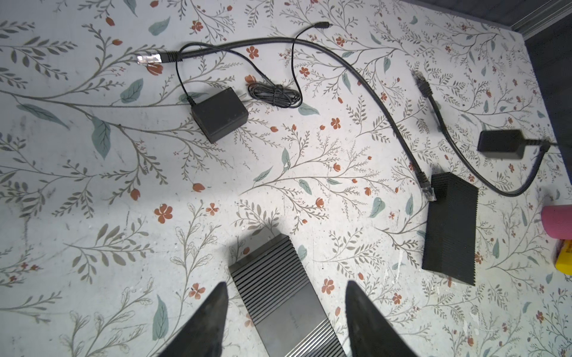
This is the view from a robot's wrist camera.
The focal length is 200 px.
| finger alignment to the adapter seen at (219, 114) | 0.067 m to the left, then 0.050 m up |
| approach-axis distance from fingertips to the adapter seen at (219, 114) | 0.155 m |
